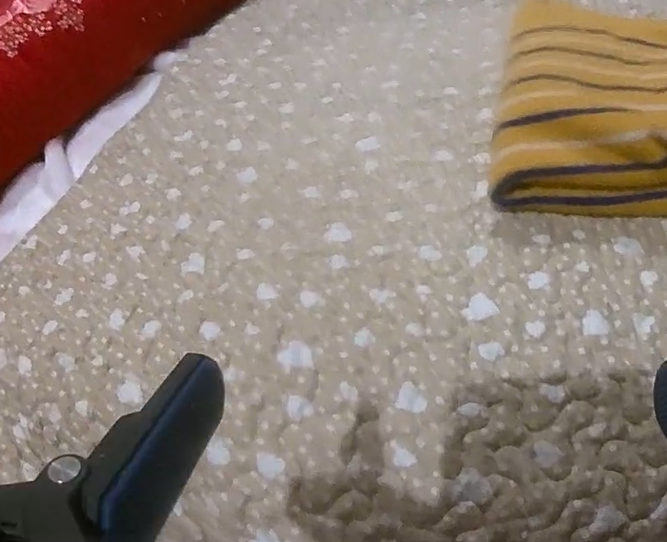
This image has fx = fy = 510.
<question>Along the viewing direction, how far away is the spot at column 102, row 388 (centimeters)? Return JSON.</question>
<answer>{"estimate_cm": 25}</answer>
<question>Find the depth of the spot at column 405, row 271. I need it in centimeters. Return JSON.</question>
<answer>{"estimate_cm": 28}</answer>
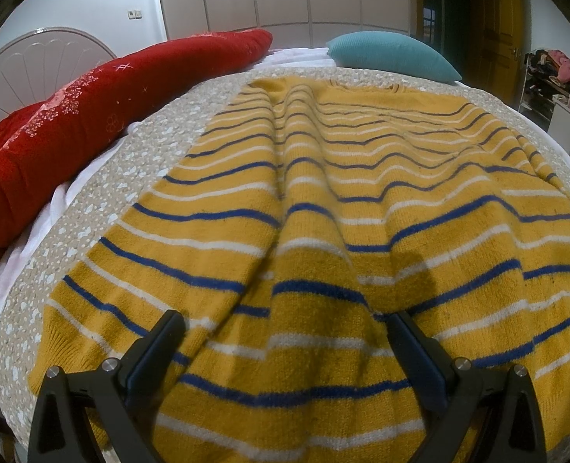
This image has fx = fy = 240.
<question>Along the viewing direction, how far away is the spot at column 169, row 237 (centimeters)? Return JSON.</question>
<answer>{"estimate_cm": 14}</answer>
<question>Find the depth of the spot at column 301, row 202. I need it in centimeters. Return JSON.</question>
<answer>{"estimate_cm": 11}</answer>
